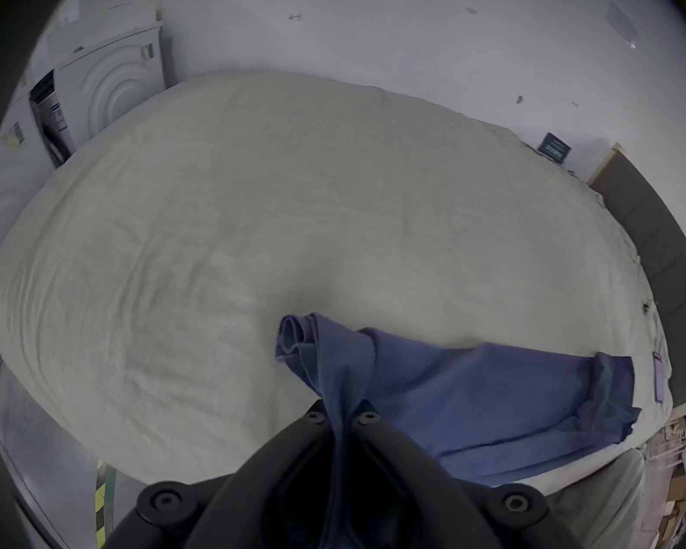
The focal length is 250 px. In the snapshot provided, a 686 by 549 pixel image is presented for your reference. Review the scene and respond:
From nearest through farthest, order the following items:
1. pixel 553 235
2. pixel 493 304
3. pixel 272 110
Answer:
1. pixel 493 304
2. pixel 553 235
3. pixel 272 110

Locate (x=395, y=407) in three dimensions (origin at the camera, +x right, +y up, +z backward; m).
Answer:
(0.046, -0.115, -0.191)

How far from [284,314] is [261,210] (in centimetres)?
15.6

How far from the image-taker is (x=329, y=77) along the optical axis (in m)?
0.84

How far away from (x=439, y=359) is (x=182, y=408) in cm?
25.8

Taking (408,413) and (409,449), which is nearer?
(409,449)

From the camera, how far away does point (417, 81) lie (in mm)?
792

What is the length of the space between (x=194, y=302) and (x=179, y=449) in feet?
0.51

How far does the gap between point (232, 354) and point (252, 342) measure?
0.93 inches

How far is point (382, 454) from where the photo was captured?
63 mm

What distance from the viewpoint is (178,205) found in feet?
1.01

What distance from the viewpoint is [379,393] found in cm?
19.4

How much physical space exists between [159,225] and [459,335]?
0.42m

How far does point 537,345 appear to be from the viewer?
0.902ft

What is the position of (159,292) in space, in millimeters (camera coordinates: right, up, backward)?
(-211, -17, -234)

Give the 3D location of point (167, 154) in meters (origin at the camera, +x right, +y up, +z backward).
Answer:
(-0.346, 0.245, -0.374)

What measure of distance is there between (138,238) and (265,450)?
13.83 inches

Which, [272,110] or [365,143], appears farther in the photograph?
[272,110]

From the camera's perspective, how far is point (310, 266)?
0.28 metres

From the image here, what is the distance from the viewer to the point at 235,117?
18.80 inches

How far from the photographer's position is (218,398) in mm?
190

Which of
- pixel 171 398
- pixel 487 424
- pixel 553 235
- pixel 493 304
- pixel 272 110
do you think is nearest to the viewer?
pixel 171 398
